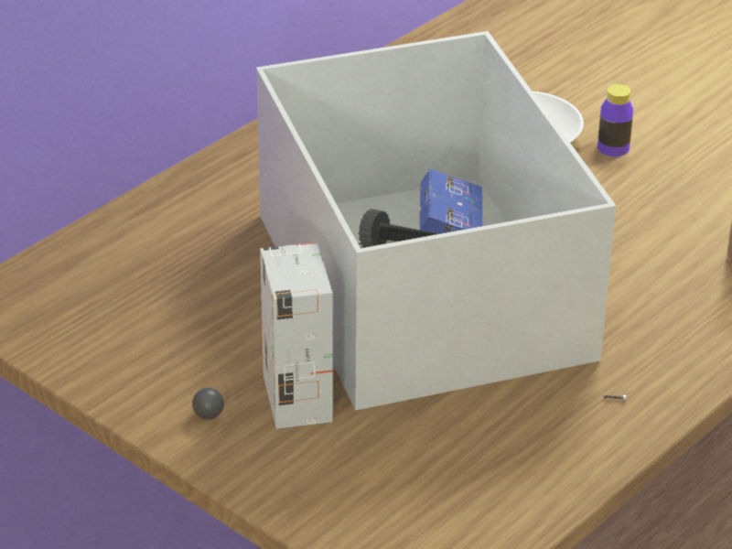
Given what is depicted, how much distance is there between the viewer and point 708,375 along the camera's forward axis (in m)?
2.388

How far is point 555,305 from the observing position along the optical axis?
233.5 centimetres

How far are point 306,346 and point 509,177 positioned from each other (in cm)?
46.5

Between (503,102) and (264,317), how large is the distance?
46.2 centimetres

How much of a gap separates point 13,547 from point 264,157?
67.5 centimetres

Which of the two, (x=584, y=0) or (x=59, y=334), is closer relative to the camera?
(x=59, y=334)

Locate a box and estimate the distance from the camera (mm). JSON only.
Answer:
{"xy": [449, 203], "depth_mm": 2503}

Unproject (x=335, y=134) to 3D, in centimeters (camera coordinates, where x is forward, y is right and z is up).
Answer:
(259.2, -3.8, 17.6)

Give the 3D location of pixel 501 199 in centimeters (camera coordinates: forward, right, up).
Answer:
(262.7, 17.3, 9.5)

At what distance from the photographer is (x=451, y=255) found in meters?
2.244

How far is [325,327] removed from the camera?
2232 millimetres

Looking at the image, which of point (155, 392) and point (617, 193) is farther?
point (617, 193)

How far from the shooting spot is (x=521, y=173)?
2.539 metres

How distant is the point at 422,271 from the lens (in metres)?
2.244

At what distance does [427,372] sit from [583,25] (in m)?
0.887

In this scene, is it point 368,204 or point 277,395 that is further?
point 368,204

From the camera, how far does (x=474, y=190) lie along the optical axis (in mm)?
2538

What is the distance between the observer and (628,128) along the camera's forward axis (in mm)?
2736

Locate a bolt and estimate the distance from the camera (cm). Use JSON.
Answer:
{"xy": [383, 231], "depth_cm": 245.9}
